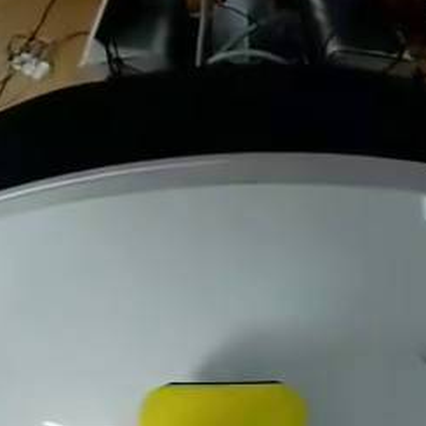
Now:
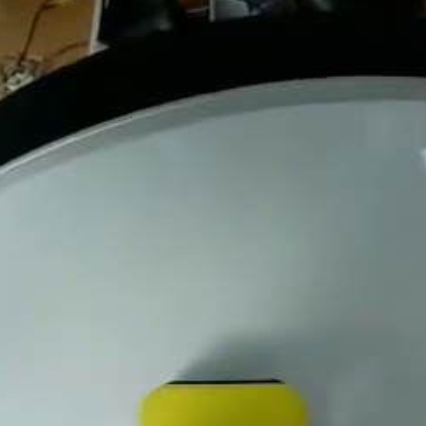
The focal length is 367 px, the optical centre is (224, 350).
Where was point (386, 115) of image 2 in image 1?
[219, 206]
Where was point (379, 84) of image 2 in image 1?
[226, 166]
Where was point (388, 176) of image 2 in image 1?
[195, 279]
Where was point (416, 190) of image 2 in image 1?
[223, 296]
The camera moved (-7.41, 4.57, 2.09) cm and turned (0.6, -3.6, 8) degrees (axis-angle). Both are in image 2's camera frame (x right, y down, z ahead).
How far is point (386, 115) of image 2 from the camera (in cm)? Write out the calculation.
In image 1: (219, 206)
Lens distortion: too large to triangulate
Depth ≈ 12.8 cm
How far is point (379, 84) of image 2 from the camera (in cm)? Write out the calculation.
In image 1: (226, 166)
Lens distortion: too large to triangulate
Depth ≈ 12.8 cm
